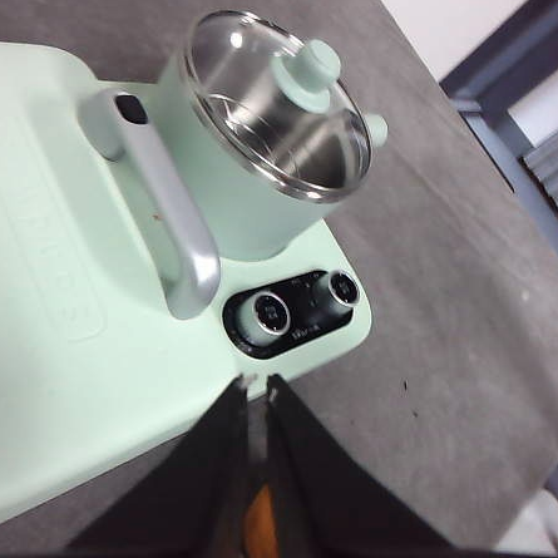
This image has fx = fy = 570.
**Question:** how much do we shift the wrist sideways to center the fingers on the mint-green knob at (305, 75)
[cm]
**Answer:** Roughly 2.9 centimeters right.

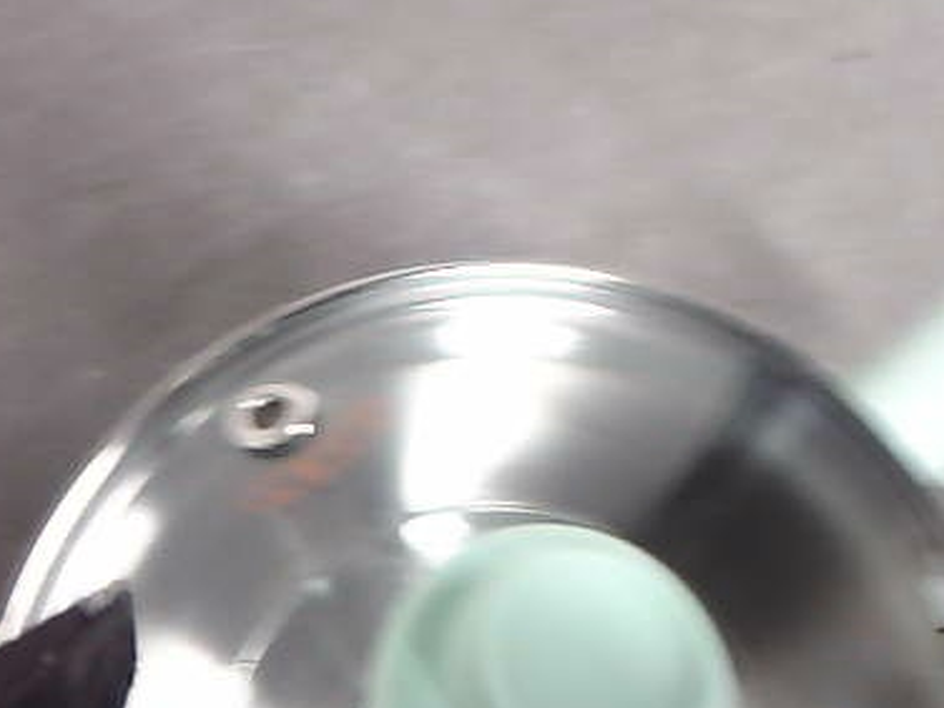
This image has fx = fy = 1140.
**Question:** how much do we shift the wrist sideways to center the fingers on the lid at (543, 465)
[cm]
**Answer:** Roughly 0.2 centimeters left.

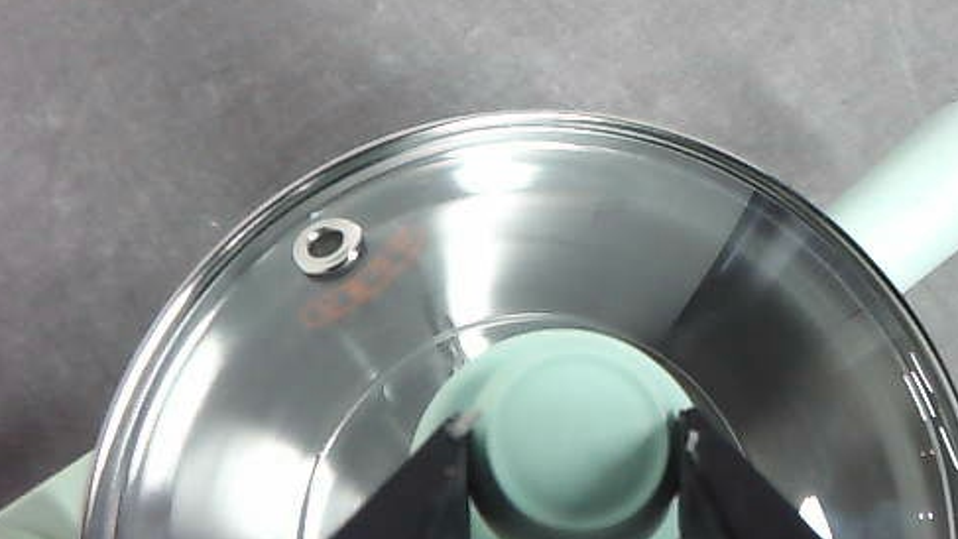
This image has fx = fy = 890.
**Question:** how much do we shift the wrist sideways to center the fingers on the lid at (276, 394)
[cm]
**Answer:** Roughly 6.0 centimeters left.

